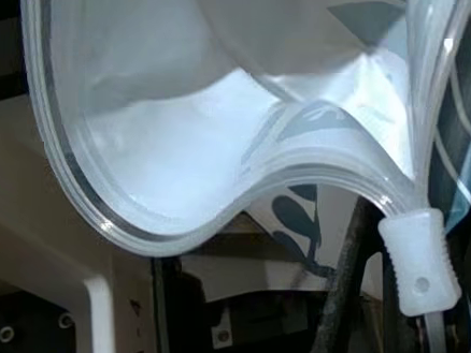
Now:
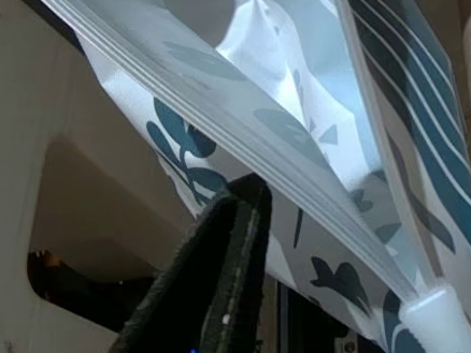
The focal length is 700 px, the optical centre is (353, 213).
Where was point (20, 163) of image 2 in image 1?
out of view
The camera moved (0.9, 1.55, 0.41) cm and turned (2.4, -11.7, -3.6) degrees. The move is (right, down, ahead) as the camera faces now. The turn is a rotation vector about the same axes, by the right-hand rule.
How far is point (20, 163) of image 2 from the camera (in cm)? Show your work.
In image 1: out of view, so can't triangulate
Depth ≈ 23.0 cm
